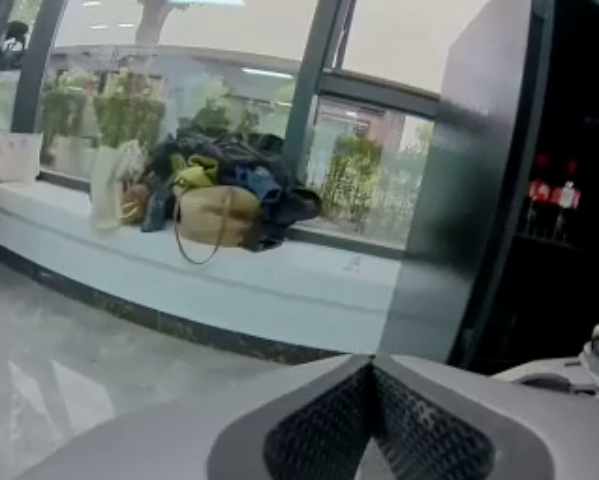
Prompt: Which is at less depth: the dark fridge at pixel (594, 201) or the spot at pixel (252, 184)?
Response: dark fridge at pixel (594, 201)

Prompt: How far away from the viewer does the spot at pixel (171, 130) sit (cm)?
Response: 123.2

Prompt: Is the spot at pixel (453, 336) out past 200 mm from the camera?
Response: yes

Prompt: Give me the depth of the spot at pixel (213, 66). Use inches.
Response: 44.5

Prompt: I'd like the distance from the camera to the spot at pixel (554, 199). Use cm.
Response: 38.9

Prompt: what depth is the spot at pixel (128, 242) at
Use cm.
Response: 99.6

